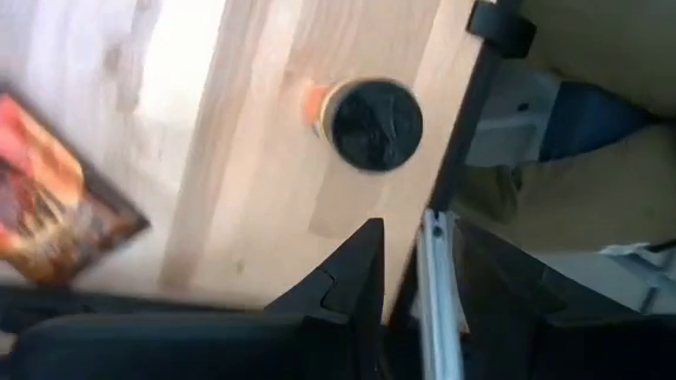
1. Is it accurate to tell a viewer of this photo that the black lid sits on the left side of the orange-red printed packet at [68, 219]?
no
2. Does hugging the left side of the frame give more or less clearance from the orange-red printed packet at [68, 219] than hugging the right side?
less
